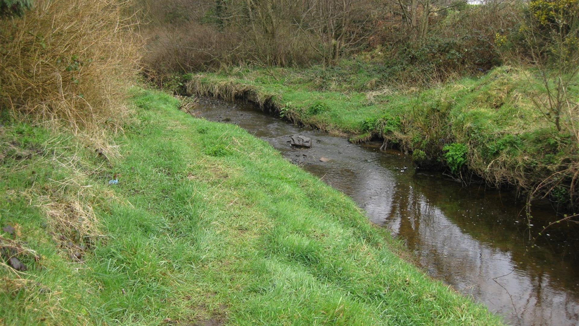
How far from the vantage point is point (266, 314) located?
12.4 feet

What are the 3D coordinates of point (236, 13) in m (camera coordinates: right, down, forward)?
(-2.98, -8.35, 23.56)

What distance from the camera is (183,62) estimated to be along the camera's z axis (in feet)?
77.9

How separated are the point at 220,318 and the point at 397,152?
945 cm

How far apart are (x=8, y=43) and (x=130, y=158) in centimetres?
227

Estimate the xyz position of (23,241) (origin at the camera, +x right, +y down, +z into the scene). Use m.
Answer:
(-2.27, 0.67, 3.59)

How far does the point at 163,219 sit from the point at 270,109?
12952mm

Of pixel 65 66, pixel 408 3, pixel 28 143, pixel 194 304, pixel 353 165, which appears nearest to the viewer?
pixel 194 304

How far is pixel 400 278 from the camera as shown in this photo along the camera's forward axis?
4.80m

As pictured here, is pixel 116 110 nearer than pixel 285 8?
Yes

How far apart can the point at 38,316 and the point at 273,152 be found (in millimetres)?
7245

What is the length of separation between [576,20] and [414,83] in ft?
24.1

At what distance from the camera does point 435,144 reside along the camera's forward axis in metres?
10.5

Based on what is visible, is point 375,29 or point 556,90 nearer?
point 556,90

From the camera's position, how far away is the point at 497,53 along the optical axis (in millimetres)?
15836

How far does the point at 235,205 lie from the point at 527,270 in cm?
454

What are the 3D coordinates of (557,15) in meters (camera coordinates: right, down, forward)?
(6.25, -3.44, 9.82)

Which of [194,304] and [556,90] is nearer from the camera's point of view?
[194,304]

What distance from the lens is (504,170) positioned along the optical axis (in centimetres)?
892

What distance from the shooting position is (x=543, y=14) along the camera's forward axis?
12.5 meters

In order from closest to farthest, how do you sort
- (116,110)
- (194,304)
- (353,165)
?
(194,304), (116,110), (353,165)

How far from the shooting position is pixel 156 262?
424 centimetres

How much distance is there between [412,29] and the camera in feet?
63.4
